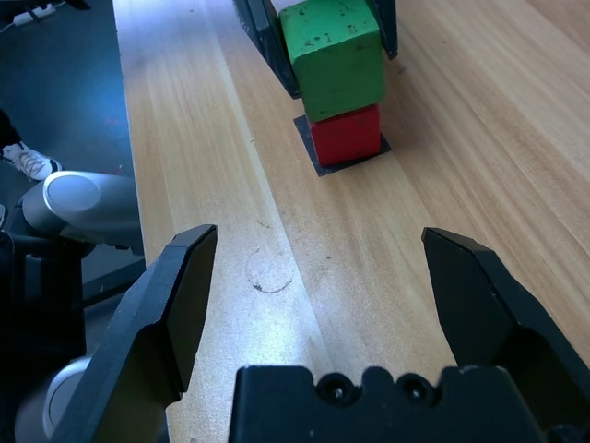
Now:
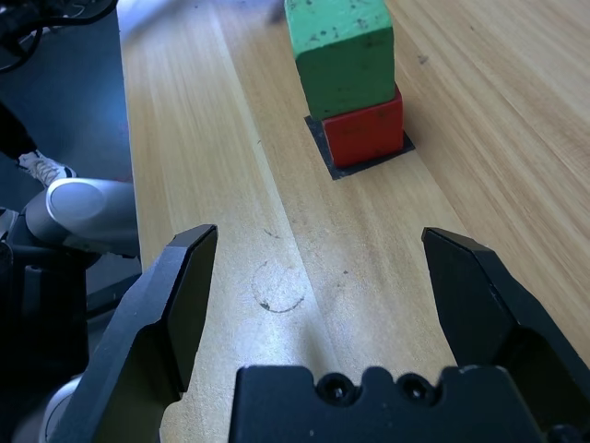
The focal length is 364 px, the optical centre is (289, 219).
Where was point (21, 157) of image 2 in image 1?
[5, 148]
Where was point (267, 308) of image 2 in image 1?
[259, 289]
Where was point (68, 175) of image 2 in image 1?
[54, 167]
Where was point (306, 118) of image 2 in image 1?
[295, 120]
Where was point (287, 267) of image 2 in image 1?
[277, 253]
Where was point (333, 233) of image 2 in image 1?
[318, 223]
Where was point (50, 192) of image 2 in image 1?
[46, 184]
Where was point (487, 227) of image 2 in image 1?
[450, 219]
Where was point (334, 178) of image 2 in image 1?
[319, 175]
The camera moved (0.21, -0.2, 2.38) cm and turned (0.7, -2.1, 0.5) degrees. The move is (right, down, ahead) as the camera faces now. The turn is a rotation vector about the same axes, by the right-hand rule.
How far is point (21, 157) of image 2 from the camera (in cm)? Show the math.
In image 1: (5, 148)
Lens distortion: small
With the camera's turn undone = (5, 148) rotated by (-0.7, 2.1, -0.5) degrees = (26, 157)
Disparity in x = 26 − 21 = 5 px, too small to triangulate
Estimated depth ≈ 138.0 cm
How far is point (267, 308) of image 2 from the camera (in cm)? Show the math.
In image 1: (259, 289)
Lens distortion: small
With the camera's turn undone = (259, 289) rotated by (-0.7, 2.1, -0.5) degrees = (273, 294)
Disparity in y = 294 − 308 = -14 px
Pixels from centre = 294 − 219 = 75 px
Depth = (focal length × move down − pixels from centre × move ahead) / disparity = (364 × (-0.2) − 75 × 2.38) / (-14) = (-72.8 − 178.5) / (-14) = -251.3 / (-14) = 17.9 cm
